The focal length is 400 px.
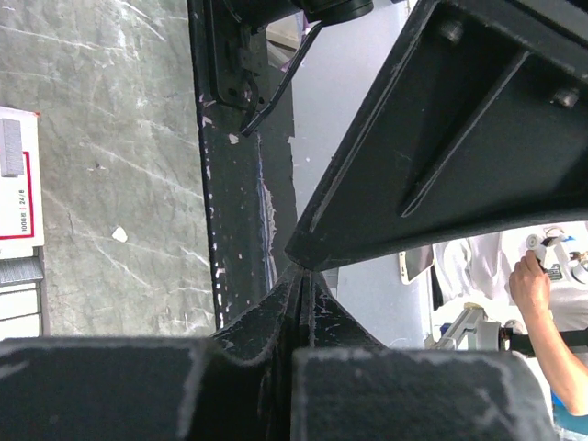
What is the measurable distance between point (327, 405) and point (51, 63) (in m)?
0.27

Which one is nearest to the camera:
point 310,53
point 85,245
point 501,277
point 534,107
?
point 534,107

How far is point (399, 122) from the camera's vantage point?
10.0 centimetres

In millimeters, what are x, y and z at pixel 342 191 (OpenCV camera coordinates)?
(14, -8, 111)

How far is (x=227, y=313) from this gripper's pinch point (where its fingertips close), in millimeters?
201

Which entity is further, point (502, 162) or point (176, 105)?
point (176, 105)

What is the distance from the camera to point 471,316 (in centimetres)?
98.3

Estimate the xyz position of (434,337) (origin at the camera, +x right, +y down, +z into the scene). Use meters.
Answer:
(0.293, 0.245, 0.807)

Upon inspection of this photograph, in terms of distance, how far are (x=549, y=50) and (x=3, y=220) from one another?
0.737 ft

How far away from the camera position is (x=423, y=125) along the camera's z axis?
0.325 ft

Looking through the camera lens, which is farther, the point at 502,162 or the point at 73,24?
the point at 73,24

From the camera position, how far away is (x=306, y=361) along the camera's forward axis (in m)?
0.03

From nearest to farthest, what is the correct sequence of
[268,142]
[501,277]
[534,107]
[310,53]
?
[534,107], [268,142], [310,53], [501,277]

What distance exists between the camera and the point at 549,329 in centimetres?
87.6

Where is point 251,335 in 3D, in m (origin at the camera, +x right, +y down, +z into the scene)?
(-0.008, 0.023, 0.080)

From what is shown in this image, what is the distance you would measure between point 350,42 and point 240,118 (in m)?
0.28

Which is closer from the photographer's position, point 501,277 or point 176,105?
point 176,105

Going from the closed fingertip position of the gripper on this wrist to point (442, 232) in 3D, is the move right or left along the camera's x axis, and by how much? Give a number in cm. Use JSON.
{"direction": "right", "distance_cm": 3.7}

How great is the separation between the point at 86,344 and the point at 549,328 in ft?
3.51

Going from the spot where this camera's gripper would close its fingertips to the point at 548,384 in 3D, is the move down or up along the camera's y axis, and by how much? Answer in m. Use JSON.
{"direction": "down", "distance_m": 0.359}

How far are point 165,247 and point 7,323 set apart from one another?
104mm

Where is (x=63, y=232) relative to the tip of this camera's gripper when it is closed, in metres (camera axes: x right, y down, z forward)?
(-0.135, -0.011, 0.085)

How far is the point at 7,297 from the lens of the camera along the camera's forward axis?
204mm

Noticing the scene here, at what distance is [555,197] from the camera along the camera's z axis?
98 mm

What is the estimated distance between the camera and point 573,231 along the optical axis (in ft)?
2.95

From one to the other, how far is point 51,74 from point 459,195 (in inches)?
9.27

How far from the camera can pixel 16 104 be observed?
21.8cm
